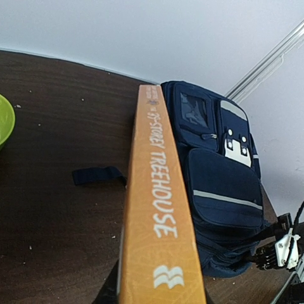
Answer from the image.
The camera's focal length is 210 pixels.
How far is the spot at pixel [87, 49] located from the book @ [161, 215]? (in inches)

~21.3 in

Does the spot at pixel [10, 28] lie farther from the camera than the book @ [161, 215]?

Yes

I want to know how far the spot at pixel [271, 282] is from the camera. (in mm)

Roughly 434 mm.

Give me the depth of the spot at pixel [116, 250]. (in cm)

Maybe 28.3 cm.

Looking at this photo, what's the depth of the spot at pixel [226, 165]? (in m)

The camera is 0.441 m from the spot at pixel [226, 165].

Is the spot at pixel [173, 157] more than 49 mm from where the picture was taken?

Yes

